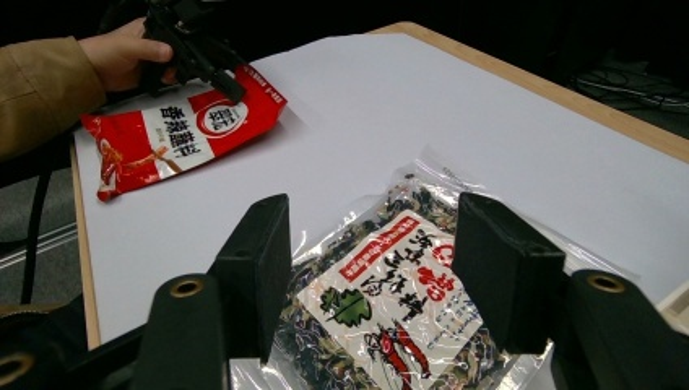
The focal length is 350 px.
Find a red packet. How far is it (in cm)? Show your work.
Position in the image: (156, 142)
Opposite edges: (102, 155), (283, 98)
Size in the image = √((283 - 102)² + (155 - 98)²) = 190 px
Real size ≈ 19.9 cm
Depth = focal length × real size / size in the image = 350 × 19.9 / 190 = 36.7 cm
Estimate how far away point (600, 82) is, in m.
1.70
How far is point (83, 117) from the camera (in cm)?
41.7
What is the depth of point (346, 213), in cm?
30.9
